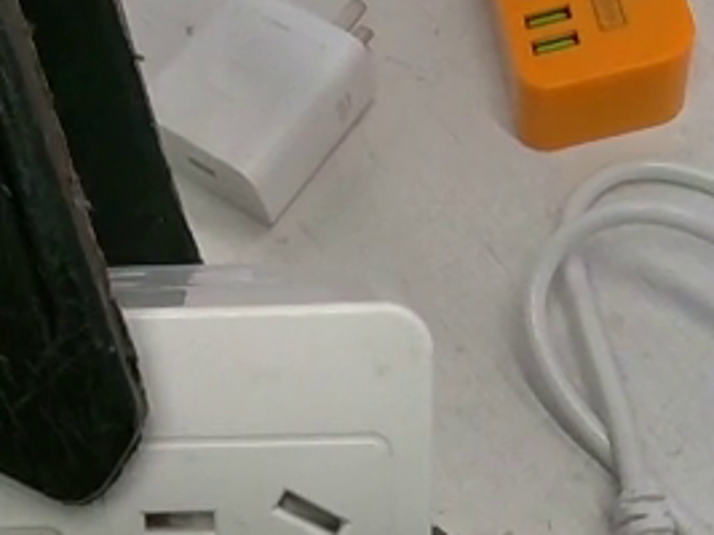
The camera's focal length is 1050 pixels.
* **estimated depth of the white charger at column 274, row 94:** 0.325m.
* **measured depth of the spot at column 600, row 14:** 0.318m.
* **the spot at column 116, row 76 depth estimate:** 0.150m.
